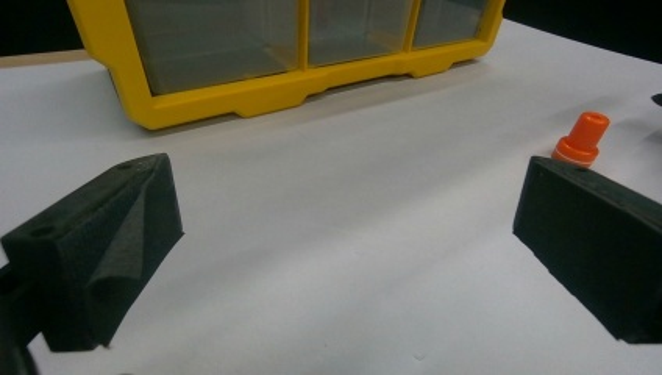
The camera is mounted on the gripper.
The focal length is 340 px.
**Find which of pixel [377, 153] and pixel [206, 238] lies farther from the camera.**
Pixel [377, 153]

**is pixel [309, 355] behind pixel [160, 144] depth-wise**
No

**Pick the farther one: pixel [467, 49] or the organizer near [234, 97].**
Pixel [467, 49]

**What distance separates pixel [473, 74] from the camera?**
Around 38.5 cm

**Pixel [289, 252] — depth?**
Around 17.0 cm

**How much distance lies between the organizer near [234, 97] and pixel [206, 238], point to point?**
Around 12.1 cm

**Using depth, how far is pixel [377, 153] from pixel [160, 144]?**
Around 15.1 cm

